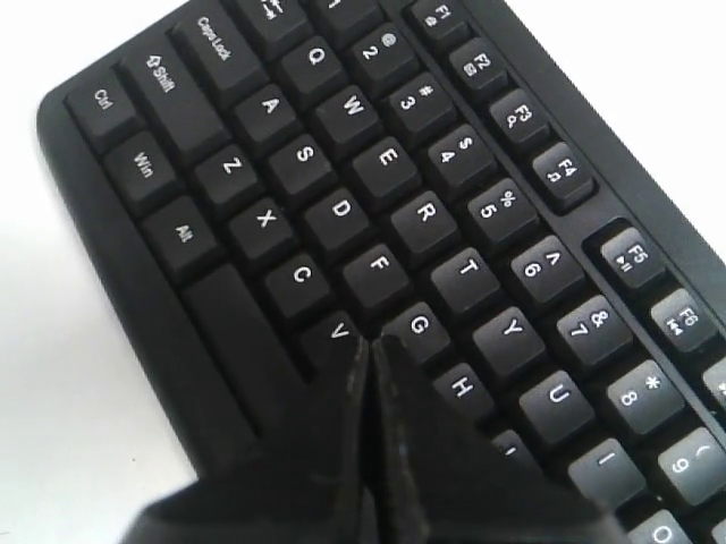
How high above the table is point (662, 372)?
2.4 centimetres
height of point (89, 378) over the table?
0.0 centimetres
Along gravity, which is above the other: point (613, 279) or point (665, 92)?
Point (613, 279)
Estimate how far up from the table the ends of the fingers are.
4.6 centimetres
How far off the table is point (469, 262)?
2.2 centimetres
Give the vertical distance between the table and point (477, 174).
2.2 centimetres
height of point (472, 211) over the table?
2.2 centimetres
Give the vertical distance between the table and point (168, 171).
1.9 centimetres
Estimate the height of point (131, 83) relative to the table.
1.6 centimetres
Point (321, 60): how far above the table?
2.1 centimetres
